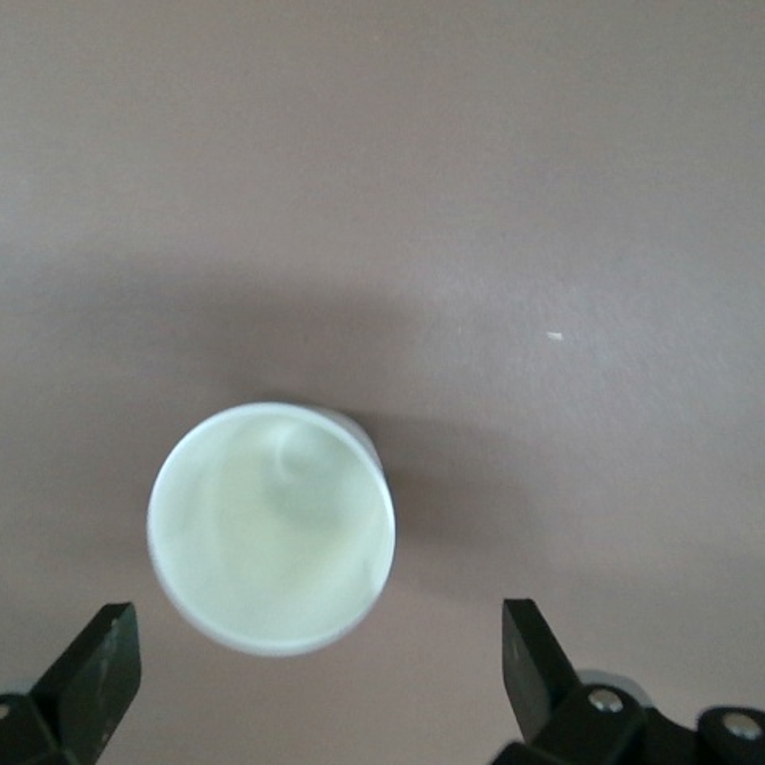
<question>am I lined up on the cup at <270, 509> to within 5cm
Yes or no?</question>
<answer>Yes.</answer>
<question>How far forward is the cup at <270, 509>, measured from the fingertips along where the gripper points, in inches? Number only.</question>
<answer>4.2</answer>
